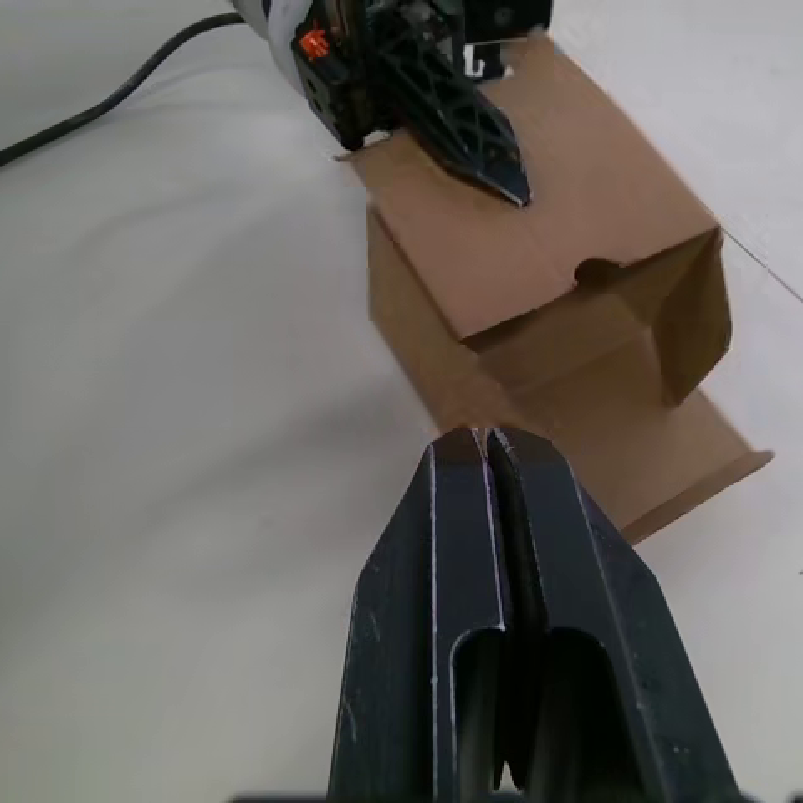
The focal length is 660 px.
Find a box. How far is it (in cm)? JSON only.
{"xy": [526, 347], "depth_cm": 23.5}
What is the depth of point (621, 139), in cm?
23.3
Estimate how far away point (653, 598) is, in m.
0.065
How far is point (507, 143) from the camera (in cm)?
21.5
